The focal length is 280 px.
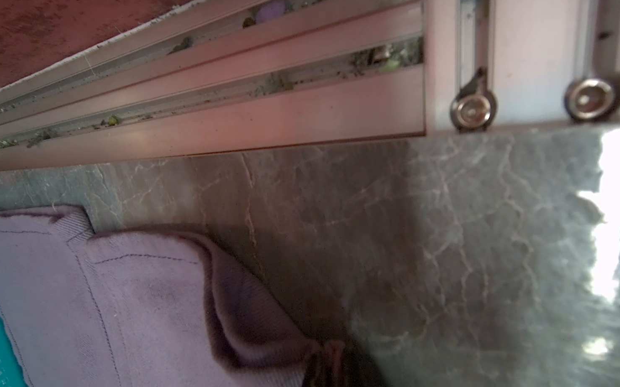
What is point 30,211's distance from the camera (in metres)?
0.22

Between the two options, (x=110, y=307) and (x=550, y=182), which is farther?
(x=110, y=307)

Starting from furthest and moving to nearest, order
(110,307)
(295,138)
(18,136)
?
(18,136), (110,307), (295,138)

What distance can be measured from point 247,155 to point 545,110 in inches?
3.90

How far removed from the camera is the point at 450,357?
89mm

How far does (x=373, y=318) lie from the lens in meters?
0.10

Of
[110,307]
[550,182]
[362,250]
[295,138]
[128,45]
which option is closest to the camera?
[550,182]

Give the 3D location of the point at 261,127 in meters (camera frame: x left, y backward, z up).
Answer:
(0.021, -0.130, 0.027)

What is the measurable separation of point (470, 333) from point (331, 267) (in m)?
0.05

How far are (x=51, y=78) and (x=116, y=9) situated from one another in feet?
0.45

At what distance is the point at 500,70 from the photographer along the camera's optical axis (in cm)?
8.3

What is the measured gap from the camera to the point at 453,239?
0.08 meters

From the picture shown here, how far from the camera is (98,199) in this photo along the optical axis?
173 mm

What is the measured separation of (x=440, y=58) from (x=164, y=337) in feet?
0.59

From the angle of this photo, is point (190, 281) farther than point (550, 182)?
Yes

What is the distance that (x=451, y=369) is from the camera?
0.09 meters

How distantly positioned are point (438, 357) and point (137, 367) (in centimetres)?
18.3

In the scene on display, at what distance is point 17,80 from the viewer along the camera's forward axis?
29.4cm

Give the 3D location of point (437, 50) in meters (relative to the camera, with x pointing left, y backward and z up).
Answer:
(-0.041, -0.091, 0.042)

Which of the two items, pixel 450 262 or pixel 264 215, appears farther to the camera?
pixel 264 215

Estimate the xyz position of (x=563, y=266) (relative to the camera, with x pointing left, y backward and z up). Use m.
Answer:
(-0.067, -0.069, -0.018)

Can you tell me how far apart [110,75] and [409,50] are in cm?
22.2

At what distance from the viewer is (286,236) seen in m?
0.11
